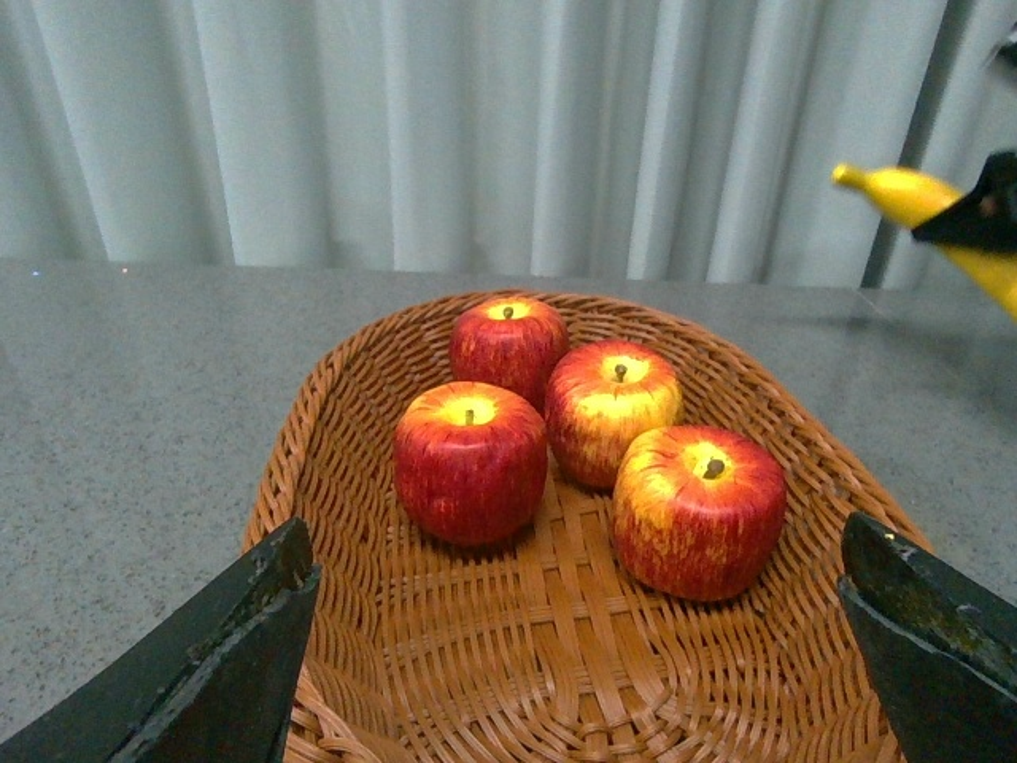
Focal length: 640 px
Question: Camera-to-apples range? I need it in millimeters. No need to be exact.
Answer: 255

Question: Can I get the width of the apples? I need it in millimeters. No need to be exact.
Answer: 65

